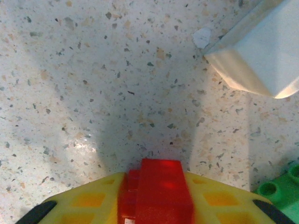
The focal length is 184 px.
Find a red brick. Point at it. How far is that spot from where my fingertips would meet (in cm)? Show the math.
Where the fingertips would meet: pixel (152, 181), depth ≈ 9.3 cm
Red brick: pixel (161, 184), depth ≈ 7.1 cm
Ahead = object depth - fingertip depth = 7.1 - 9.3 = -2.2 cm
Right of the fingertips ≈ 0.3 cm
Down from the fingertips ≈ -0.7 cm
Straight-line distance = √(ahead² + right² + down²) = √((-2.2)² + 0.3² + (-0.7)²) = 2.3 cm
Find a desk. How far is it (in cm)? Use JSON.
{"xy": [94, 70], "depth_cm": 8.1}
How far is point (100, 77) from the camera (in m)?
0.08
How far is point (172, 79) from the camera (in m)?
0.08
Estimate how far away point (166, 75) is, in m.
0.08
